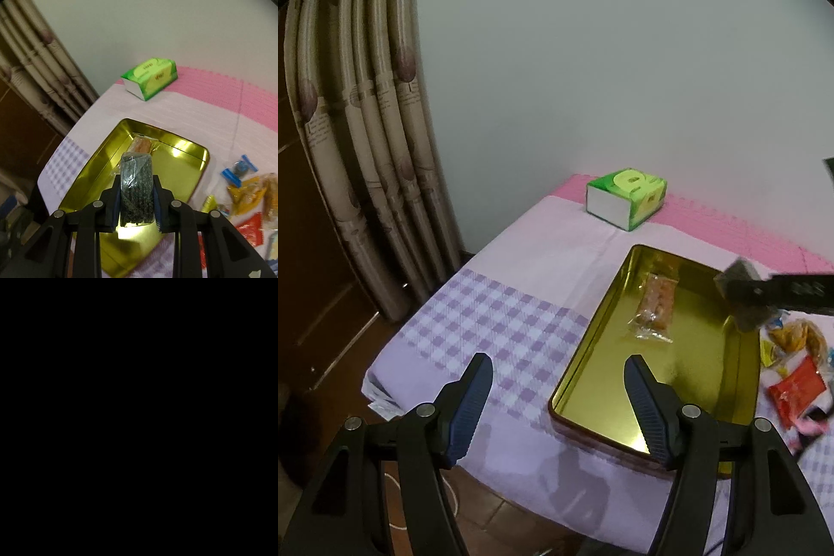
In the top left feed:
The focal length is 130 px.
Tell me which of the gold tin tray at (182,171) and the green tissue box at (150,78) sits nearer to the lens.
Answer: Closer: the gold tin tray
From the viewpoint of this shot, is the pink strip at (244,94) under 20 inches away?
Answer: Yes
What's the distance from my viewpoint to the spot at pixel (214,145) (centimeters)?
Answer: It's roughly 21.5 centimeters from the lens.
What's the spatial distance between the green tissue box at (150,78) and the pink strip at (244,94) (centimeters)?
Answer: roughly 25.2 centimeters
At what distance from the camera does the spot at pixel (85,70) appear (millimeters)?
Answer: The camera is 772 millimeters from the spot at pixel (85,70).
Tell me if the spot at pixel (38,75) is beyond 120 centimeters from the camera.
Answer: No
